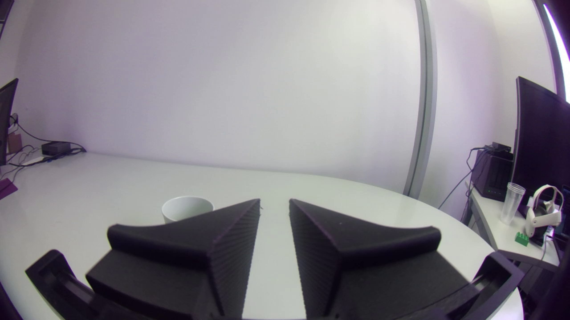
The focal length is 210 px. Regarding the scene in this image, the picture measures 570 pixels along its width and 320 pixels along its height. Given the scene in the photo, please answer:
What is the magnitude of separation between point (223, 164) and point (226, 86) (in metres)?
0.30

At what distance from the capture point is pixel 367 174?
83.8 cm

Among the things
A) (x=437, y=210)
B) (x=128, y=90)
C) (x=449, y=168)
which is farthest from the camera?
(x=449, y=168)

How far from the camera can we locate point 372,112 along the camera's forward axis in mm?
779

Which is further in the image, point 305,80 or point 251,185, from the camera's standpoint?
point 305,80

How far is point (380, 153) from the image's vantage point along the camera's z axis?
2.689ft

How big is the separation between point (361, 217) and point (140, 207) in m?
0.55

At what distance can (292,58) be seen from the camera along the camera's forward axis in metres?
0.71

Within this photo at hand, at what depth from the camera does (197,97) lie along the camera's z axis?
2.370ft

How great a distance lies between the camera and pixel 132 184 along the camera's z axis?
0.51m

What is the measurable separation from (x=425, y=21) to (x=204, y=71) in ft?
2.84

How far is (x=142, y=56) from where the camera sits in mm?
662

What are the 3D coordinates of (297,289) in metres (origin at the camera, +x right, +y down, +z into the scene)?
(0.030, 0.204, 0.247)

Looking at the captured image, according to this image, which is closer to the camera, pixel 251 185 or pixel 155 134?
pixel 251 185

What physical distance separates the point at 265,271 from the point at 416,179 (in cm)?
60.6

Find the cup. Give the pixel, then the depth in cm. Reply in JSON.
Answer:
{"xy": [186, 208], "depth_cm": 29.6}

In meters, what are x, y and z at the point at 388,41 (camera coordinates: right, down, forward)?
(0.494, -0.483, 0.712)

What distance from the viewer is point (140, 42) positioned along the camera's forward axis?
646 millimetres
